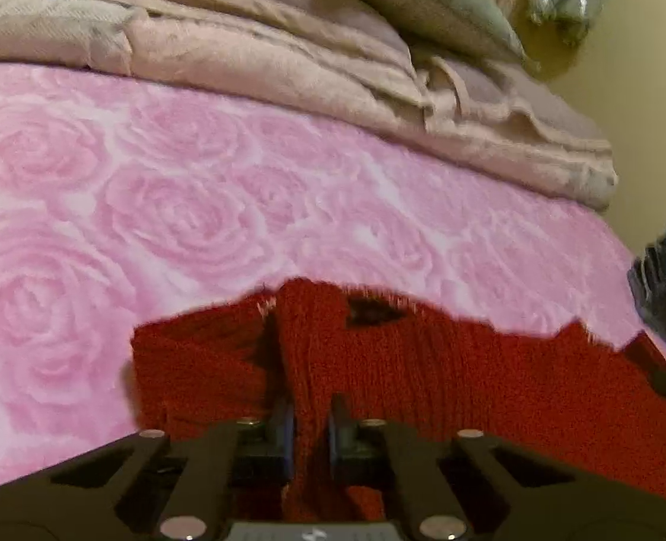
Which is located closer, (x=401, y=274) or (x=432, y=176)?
(x=401, y=274)

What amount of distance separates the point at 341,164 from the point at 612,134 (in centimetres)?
185.1

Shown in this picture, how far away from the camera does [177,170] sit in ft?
1.060

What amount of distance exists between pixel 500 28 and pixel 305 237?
1.818 ft

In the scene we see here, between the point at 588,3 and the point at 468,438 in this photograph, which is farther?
the point at 588,3

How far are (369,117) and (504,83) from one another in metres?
0.302

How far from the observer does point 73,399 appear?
0.506 ft

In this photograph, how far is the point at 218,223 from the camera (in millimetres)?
298

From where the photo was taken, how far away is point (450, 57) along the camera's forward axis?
0.642 meters

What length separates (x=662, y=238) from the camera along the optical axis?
26.60 inches

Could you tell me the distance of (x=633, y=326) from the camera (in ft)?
1.810

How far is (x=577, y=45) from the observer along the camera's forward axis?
180.7 centimetres

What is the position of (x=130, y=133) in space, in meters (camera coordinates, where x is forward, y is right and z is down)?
(0.334, -0.170, -0.118)

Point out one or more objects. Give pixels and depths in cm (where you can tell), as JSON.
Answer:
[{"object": "bed", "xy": [144, 200], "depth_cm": 27.9}, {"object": "red knitted sweater", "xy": [470, 384]}]

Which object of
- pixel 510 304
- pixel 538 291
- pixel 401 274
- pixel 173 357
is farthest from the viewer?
pixel 538 291

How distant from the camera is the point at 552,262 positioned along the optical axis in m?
0.559

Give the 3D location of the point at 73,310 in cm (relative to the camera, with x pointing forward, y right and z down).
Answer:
(18.6, -12.5, 1.8)

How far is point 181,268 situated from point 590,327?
1.475 feet
